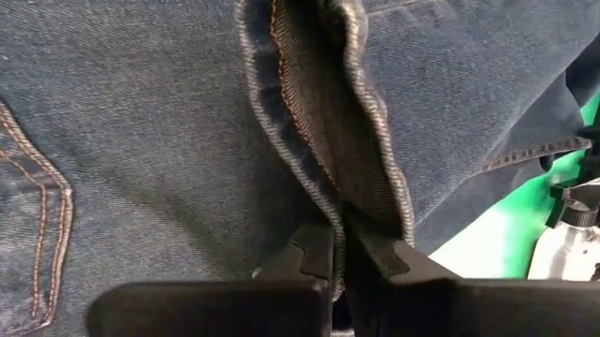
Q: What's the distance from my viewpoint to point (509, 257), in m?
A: 0.380 meters
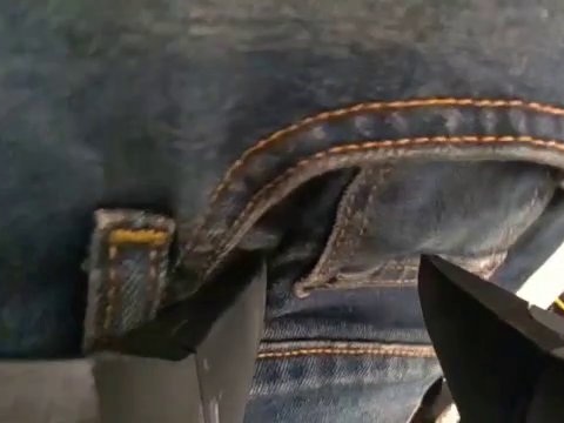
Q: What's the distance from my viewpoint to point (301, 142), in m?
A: 0.081 meters
